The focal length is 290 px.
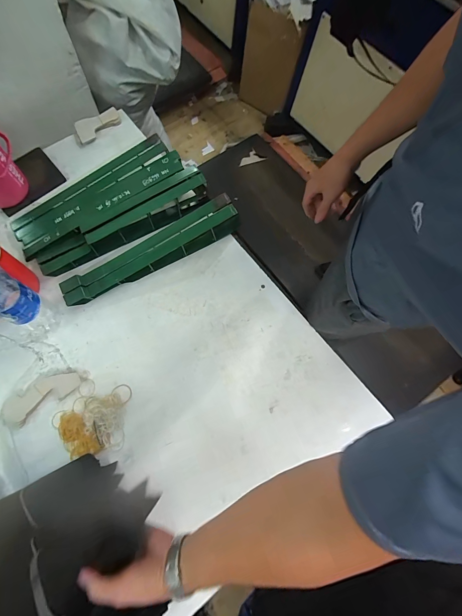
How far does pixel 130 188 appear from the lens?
2.430 feet

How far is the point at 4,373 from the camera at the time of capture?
663 mm

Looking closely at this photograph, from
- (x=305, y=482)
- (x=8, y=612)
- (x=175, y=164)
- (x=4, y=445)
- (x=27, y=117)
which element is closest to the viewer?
(x=305, y=482)

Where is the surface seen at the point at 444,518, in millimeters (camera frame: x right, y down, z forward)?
(128, 129, 199)

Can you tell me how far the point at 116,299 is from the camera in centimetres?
74.9

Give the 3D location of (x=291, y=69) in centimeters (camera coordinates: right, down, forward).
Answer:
(32.6, -134.3, 162.5)

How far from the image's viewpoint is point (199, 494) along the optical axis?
0.62 m

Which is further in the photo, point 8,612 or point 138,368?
point 138,368

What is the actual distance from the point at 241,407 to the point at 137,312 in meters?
0.35

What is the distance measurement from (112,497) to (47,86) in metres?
1.17

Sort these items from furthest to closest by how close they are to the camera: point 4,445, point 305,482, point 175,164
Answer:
point 175,164
point 4,445
point 305,482

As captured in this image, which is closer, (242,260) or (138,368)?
(138,368)

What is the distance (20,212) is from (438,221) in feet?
3.21

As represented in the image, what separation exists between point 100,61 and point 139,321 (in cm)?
92.0

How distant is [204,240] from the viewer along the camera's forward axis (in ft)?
2.61

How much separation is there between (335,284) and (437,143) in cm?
39.7

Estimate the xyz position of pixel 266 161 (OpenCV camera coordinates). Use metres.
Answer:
(0.183, -0.838, 1.653)

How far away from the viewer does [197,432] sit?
0.69 meters

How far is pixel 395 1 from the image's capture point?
101.0cm

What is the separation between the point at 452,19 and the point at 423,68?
5.4 centimetres

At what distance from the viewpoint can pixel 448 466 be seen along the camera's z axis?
0.19 m

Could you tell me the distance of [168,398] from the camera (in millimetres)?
701

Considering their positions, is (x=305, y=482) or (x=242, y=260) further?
(x=242, y=260)
